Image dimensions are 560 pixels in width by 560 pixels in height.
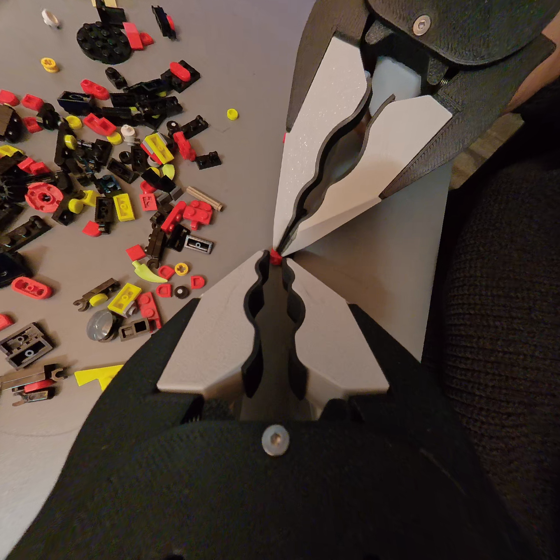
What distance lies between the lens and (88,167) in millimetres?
141

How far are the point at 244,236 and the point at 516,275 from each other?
171mm

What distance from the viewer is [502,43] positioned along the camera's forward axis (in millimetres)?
85

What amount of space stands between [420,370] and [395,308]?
0.12 metres

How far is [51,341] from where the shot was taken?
12.0 centimetres

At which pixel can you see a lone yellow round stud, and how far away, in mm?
(232, 114), 179 mm

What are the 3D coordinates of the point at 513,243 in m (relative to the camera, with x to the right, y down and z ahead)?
(0.153, -0.024, 0.154)

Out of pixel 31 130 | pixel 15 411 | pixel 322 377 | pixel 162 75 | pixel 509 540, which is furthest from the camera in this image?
pixel 162 75

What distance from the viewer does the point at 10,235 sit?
12.4 cm

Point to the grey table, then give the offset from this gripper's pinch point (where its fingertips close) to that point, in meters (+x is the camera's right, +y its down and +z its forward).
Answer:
(251, 91), offset (-0.023, -0.138, 0.037)

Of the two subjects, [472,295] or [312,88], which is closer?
[312,88]

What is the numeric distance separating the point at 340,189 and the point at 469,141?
0.179 ft

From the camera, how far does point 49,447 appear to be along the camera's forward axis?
0.11 m

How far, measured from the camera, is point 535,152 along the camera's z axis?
0.617 ft

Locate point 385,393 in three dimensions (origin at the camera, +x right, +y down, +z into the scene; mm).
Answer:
(29, 31, 64)

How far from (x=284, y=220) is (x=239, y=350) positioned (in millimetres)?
84

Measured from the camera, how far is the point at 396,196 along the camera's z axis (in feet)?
0.67

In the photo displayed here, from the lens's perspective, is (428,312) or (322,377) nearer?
(322,377)

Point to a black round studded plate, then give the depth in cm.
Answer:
(104, 40), 16.3 cm

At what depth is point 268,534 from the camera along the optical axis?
0.04 metres

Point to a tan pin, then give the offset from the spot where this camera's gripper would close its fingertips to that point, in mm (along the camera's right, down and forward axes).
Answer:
(204, 198), offset (-50, -39, 2)
